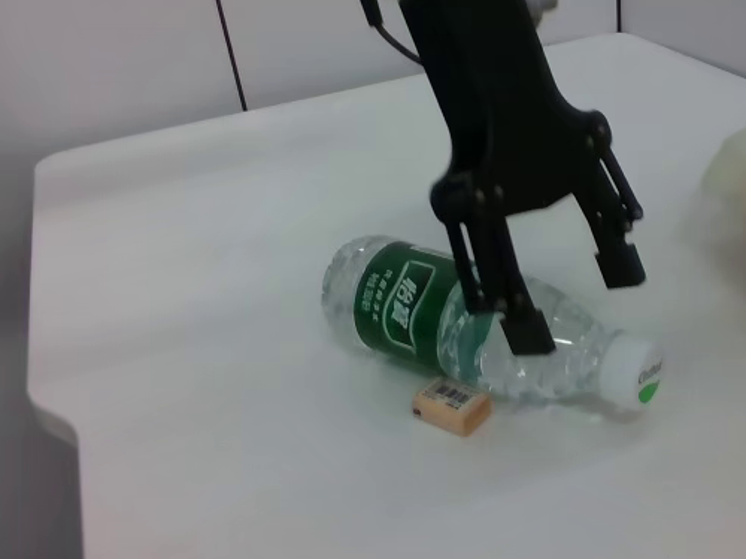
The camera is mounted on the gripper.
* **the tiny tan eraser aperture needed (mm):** 23
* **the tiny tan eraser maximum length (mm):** 34
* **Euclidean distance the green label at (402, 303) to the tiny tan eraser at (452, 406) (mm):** 56
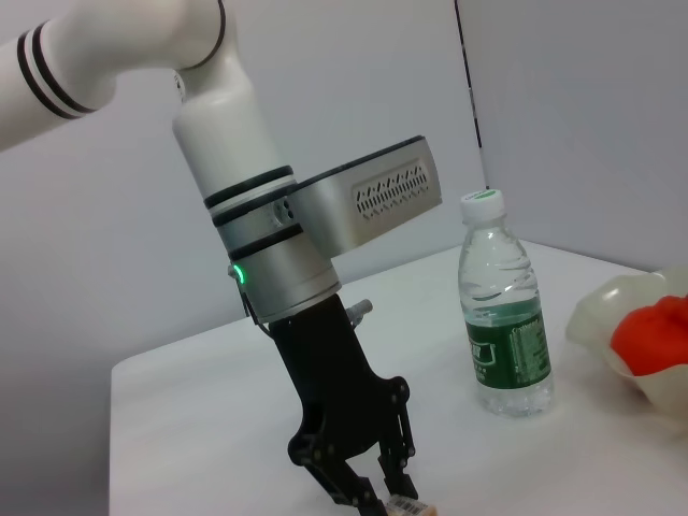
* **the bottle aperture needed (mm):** 59
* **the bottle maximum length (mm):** 180
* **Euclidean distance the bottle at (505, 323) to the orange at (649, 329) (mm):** 108
